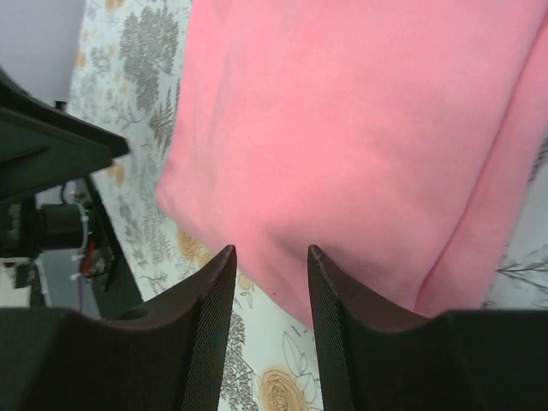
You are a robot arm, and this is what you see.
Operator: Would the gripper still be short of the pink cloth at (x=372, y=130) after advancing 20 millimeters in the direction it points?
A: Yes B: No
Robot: A
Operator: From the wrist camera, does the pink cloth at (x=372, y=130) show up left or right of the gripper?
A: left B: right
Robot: B
